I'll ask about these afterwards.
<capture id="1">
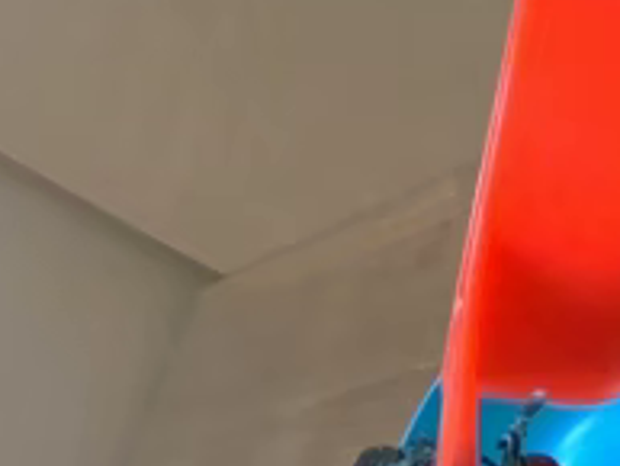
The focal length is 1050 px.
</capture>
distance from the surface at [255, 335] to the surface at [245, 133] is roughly twenty-one centimetres
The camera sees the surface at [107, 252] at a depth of one hundred eight centimetres.
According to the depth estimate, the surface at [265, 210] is ninety-three centimetres from the camera.
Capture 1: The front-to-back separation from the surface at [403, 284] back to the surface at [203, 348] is thirty centimetres.
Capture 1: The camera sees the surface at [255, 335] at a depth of ninety-five centimetres.
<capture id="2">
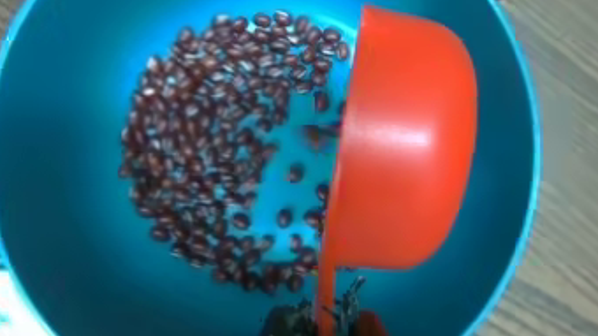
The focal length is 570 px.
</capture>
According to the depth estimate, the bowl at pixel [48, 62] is eighteen centimetres from the camera.
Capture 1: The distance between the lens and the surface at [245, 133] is eighty-two centimetres.
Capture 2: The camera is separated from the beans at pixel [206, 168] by twenty-three centimetres.
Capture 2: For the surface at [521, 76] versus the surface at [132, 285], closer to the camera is the surface at [521, 76].
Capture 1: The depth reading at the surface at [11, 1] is seventy-seven centimetres.
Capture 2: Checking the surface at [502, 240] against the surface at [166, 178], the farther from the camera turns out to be the surface at [166, 178].
